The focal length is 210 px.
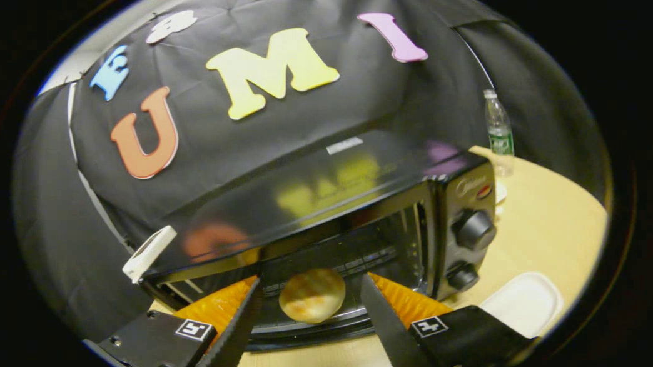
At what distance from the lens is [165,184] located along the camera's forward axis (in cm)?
47.6

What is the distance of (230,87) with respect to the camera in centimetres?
48.5

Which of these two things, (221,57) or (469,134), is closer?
(221,57)

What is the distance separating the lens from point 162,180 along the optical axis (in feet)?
1.55

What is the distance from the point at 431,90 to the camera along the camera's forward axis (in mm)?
544

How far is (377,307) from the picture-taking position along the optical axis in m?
0.10

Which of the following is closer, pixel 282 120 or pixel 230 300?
pixel 230 300

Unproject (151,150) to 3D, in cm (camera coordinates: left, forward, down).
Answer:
(55.2, 44.6, -13.6)

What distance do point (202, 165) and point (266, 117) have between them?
0.24 metres

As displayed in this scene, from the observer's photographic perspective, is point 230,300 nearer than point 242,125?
Yes

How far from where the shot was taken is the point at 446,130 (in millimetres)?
582

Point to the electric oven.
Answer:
[344, 220]

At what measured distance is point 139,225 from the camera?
0.44 metres

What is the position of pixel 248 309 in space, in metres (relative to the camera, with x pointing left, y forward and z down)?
(0.048, 0.095, 0.089)

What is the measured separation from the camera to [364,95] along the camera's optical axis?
525 millimetres

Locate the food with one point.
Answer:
(312,295)

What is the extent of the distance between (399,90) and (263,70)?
1.355 feet

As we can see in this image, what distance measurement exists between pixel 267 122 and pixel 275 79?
0.520 feet

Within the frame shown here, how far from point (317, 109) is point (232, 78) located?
0.29 meters
